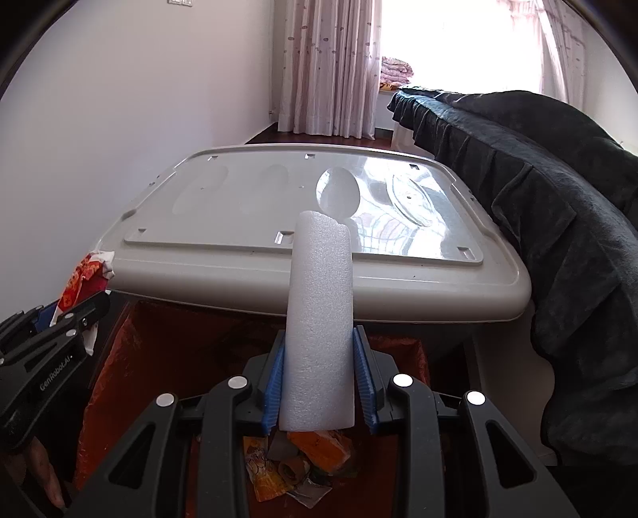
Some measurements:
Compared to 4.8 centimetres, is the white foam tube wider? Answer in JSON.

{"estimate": false}

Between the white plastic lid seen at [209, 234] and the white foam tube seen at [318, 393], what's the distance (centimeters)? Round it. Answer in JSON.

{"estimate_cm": 25}

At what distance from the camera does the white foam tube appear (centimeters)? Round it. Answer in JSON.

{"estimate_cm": 10}

